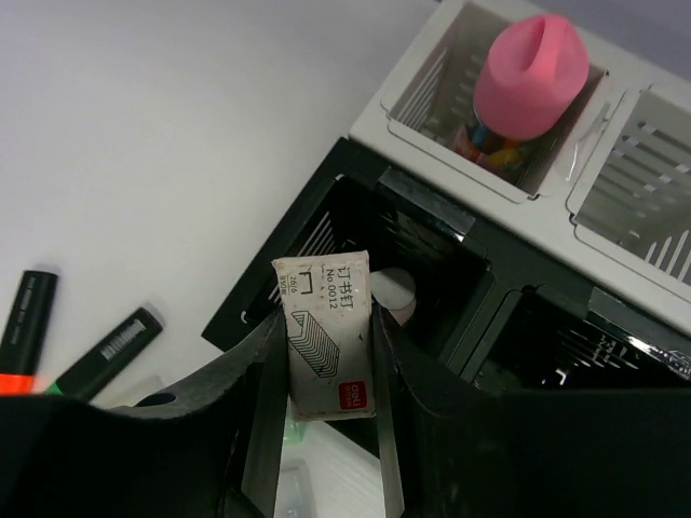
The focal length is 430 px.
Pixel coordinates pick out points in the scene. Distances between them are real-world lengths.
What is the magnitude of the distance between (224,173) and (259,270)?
0.17 m

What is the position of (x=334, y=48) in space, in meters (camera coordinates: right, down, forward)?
(-0.011, -0.175, 0.346)

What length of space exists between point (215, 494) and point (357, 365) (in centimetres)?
7.2

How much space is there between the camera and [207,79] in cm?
34.1

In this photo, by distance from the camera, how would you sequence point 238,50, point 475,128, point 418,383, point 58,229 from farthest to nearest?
1. point 238,50
2. point 58,229
3. point 475,128
4. point 418,383

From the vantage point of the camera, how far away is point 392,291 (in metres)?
0.25

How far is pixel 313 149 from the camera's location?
326mm

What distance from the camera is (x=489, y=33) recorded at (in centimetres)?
21.1

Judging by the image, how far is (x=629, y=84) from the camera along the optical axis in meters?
0.19

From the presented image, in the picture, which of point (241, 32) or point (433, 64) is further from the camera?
point (241, 32)

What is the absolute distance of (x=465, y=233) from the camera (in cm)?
17.8

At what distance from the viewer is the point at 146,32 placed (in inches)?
13.86

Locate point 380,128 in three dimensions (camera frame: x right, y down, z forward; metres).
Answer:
(0.015, -0.059, 0.188)

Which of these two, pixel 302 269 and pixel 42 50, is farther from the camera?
pixel 42 50

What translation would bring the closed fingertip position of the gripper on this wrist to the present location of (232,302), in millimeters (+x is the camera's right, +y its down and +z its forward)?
(-41, -3, 24)

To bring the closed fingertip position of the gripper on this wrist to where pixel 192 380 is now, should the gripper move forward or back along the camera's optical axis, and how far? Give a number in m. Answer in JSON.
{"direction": "back", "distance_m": 0.063}

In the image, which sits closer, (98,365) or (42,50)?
(98,365)

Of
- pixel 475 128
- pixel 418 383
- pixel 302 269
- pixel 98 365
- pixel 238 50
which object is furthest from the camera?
pixel 238 50

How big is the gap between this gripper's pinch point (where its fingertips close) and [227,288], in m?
0.17

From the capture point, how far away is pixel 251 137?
0.33m

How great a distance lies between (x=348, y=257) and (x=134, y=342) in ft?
0.70

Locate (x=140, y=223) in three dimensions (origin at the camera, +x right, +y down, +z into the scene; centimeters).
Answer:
(-15.4, -2.9, 31.5)

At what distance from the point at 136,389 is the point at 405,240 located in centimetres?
21.3

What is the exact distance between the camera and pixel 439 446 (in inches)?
1.76

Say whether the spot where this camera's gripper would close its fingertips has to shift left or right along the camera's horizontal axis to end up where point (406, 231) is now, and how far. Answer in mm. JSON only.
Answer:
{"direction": "right", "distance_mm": 33}

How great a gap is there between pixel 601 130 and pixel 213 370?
0.611 ft

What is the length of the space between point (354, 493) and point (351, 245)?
160 millimetres
